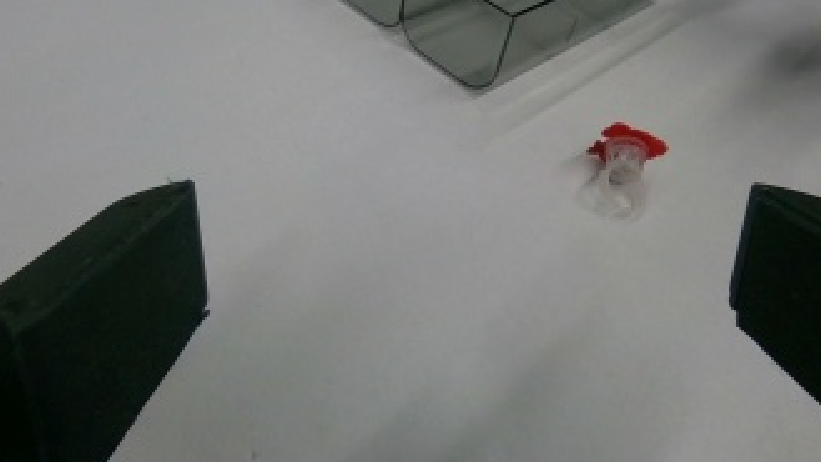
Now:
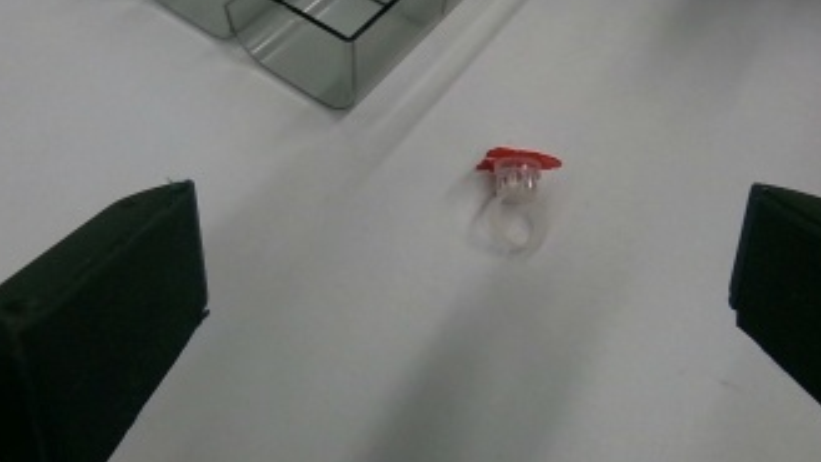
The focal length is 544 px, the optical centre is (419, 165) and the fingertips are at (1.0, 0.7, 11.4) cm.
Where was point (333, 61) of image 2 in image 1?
[484, 46]
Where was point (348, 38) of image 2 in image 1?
[511, 15]
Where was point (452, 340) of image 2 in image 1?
[549, 283]
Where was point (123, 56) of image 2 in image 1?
[305, 24]
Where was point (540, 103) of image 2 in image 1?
[642, 122]
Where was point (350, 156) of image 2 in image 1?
[481, 123]
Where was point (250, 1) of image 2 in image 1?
out of view
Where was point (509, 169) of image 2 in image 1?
[621, 147]
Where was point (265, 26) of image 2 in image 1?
[431, 20]
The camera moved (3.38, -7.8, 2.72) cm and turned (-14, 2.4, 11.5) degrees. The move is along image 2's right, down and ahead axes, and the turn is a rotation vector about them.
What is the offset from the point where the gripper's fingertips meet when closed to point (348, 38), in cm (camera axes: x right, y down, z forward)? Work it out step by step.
In image 1: (511, 15)
Lens distortion: small
With the camera's turn undone = (511, 15) rotated by (14, -2.4, -11.5) degrees = (447, -155)
Disparity in y = -155 - 38 = -193 px
Pixels from centre = -155 - 165 = -320 px
Depth = (focal length · move down - pixels from centre · move ahead) / disparity = (544 · (-7.8) - (-320) · 2.72) / (-193) = (-4243.2 - (-870.4)) / (-193) = -3372.8 / (-193) = 17.5 cm
Right of the camera = (x - centre x) · depth / focal length = (348 - 419) · 17.5 / 544 = -2.3 cm
Down from the camera = (y - centre y) · depth / focal length = (38 - 165) · 17.5 / 544 = -4.1 cm
Offset = (right, down, depth) - fingertips = (-2.3, -4.1, 17.5) - (1.0, 0.7, 11.4) = (-3.3, -4.8, 6.1) cm
Between the fingers? no
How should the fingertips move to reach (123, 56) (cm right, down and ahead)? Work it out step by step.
In image 1: (305, 24)
Lens distortion: small
With the camera's turn undone = (305, 24) rotated by (14, -2.4, -11.5) degrees = (226, -100)
Disparity in y = -100 - 56 = -156 px
Pixels from centre = -100 - 165 = -265 px
Depth = (focal length · move down - pixels from centre · move ahead) / disparity = (544 · (-7.8) - (-265) · 2.72) / (-156) = (-4243.2 - (-720.8)) / (-156) = -3522.4 / (-156) = 22.6 cm
Right of the camera = (x - centre x) · depth / focal length = (123 - 419) · 22.6 / 544 = -12.3 cm
Down from the camera = (y - centre y) · depth / focal length = (56 - 165) · 22.6 / 544 = -4.5 cm
Offset = (right, down, depth) - fingertips = (-12.3, -4.5, 22.6) - (1.0, 0.7, 11.4) = (-13.3, -5.2, 11.2) cm
Between the fingers? no
